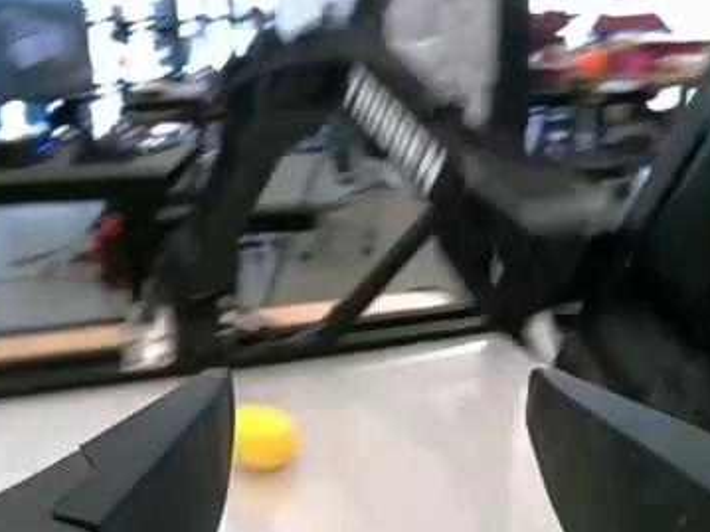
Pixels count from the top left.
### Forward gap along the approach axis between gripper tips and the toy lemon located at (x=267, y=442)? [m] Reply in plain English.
Depth-wise, along the approach, the toy lemon located at (x=267, y=442) lies in front of the fingers by 0.355 meters.

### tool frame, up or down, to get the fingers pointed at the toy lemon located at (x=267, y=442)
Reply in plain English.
In gripper coordinates, the vertical direction toward the toy lemon located at (x=267, y=442) is down.

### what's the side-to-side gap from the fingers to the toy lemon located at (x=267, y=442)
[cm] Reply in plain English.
The sideways correction needed to align the end effector with the toy lemon located at (x=267, y=442) is 6.0 centimeters left.

